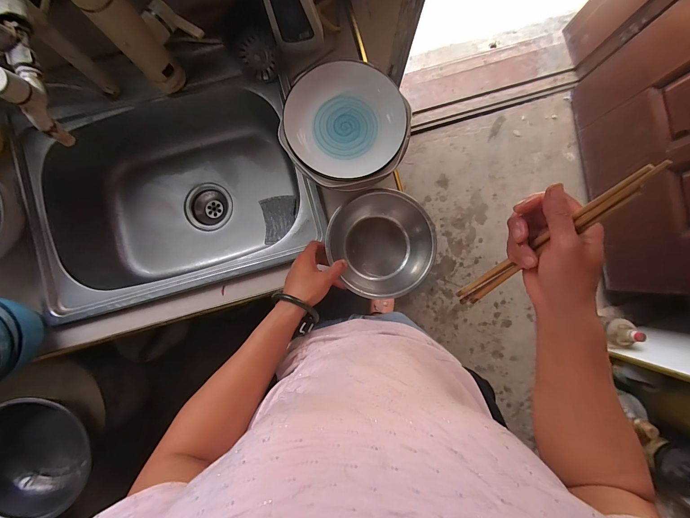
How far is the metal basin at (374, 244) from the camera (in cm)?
53.4
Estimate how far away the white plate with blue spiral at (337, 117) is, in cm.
46.8
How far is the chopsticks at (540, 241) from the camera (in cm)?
33.3
